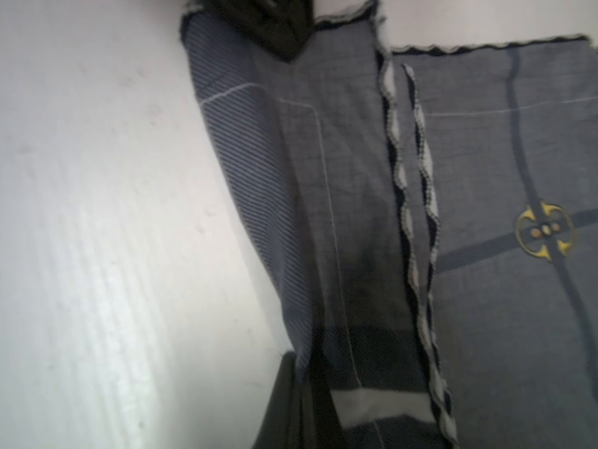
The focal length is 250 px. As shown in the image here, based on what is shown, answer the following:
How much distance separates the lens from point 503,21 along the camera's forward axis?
0.499ft

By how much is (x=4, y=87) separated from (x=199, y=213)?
0.234 feet

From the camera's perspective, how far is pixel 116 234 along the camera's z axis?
0.09 meters

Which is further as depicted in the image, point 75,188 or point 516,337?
point 516,337

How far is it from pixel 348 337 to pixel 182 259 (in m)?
0.07

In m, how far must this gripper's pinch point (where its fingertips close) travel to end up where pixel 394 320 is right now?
0.04

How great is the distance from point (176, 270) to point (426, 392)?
0.366 feet

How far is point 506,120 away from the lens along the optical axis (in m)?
0.14

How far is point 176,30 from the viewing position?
96 millimetres

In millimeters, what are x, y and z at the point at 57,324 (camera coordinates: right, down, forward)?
(-78, 30, 80)

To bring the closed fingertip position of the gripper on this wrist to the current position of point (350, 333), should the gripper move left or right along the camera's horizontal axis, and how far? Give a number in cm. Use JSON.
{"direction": "right", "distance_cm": 2.2}

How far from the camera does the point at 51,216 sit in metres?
0.08

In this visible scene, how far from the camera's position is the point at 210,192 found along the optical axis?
0.10 meters

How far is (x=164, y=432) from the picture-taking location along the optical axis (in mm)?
85

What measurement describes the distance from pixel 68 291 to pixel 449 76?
190mm

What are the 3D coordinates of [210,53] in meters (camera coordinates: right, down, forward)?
(-0.032, -0.057, 0.090)

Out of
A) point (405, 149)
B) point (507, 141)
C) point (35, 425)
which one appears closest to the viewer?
point (35, 425)

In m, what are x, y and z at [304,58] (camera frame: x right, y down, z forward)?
(0.002, -0.064, 0.104)

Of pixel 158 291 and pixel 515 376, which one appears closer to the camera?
pixel 158 291

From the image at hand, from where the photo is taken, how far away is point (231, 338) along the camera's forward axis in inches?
3.70

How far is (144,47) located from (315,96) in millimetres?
67

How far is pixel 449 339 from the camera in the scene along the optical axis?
117mm

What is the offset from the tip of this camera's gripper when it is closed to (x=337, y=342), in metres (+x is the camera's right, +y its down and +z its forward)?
(0.016, -0.006, 0.007)

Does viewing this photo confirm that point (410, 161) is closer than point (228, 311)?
No

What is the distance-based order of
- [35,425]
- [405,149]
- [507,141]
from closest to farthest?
[35,425]
[405,149]
[507,141]

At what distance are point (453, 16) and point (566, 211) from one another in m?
0.12

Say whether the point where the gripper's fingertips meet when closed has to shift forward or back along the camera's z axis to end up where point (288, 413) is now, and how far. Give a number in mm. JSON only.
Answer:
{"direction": "back", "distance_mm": 30}
